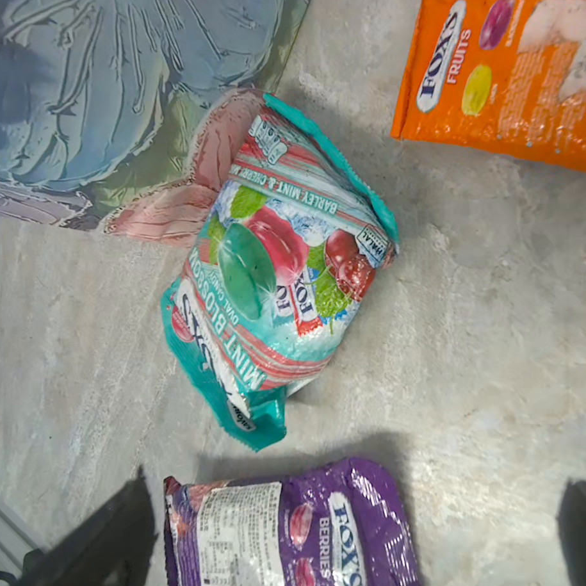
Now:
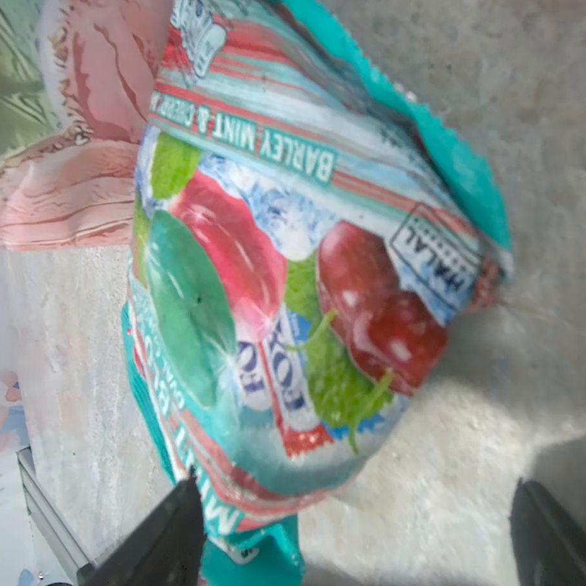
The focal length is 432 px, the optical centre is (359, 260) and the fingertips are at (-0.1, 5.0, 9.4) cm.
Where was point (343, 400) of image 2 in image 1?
[330, 305]
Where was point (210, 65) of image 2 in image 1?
[278, 160]
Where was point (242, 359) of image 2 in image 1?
[278, 294]
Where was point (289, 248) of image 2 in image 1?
[311, 241]
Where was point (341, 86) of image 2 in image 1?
[339, 178]
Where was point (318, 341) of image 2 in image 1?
[322, 278]
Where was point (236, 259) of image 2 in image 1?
[280, 247]
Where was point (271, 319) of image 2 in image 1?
[297, 273]
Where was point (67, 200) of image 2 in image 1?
[169, 214]
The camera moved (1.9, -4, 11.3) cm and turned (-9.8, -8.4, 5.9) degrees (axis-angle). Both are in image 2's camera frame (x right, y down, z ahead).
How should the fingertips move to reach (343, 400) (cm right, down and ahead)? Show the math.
In image 1: (330, 305)
Lens distortion: small
With the camera's turn undone = (330, 305) rotated by (9.8, 8.4, -5.9) degrees = (394, 230)
Parallax in y = 230 − 400 = -170 px
Pixels from centre = 230 − 260 = -30 px
Depth = (focal length × move down − pixels from centre × move ahead) / parallax = (432 × (-4) − (-30) × 11.3) / (-170) = (-1728 − (-339)) / (-170) = -1389 / (-170) = 8.2 cm
Right of the camera ≈ -0.3 cm
Down from the camera ≈ 2.5 cm
Offset = (right, down, depth) − fingertips = (-0.3, 2.5, 8.2) − (-0.1, 5.0, 9.4) = (-0.2, -2.5, -1.2) cm
Would closing now pinch that exact spot? no
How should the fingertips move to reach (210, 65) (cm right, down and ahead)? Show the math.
In image 1: (278, 160)
Lens distortion: small
With the camera's turn undone = (278, 160) rotated by (9.8, 8.4, -5.9) degrees = (326, 87)
Parallax in x = 326 − 210 = 116 px
Pixels from centre = 326 − 359 = -33 px
Depth = (focal length × move right − pixels from centre × move ahead) / parallax = (432 × 1.9 − (-33) × 11.3) / 116 = (820.8 − (-372.9)) / 116 = 1193.7 / 116 = 10.3 cm
Right of the camera ≈ -3.5 cm
Down from the camera ≈ -4.4 cm
Offset = (right, down, depth) − fingertips = (-3.5, -4.4, 10.3) − (-0.1, 5.0, 9.4) = (-3.4, -9.4, 0.9) cm
Would closing now pinch that exact spot? no
